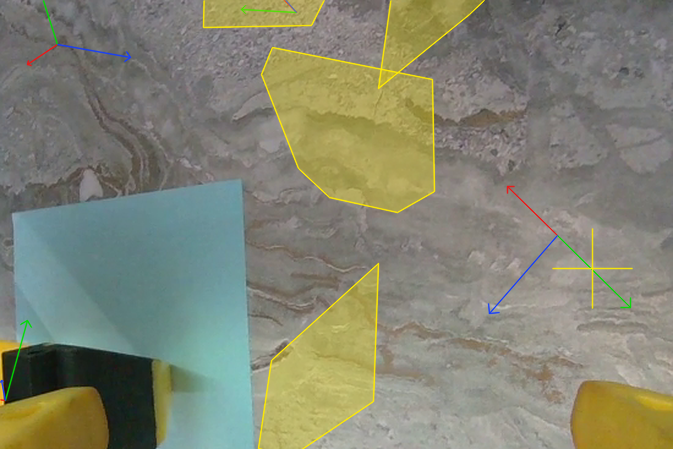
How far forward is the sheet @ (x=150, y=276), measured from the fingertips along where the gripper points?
13.4 centimetres

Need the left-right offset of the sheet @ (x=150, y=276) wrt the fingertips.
Left 9.2 centimetres

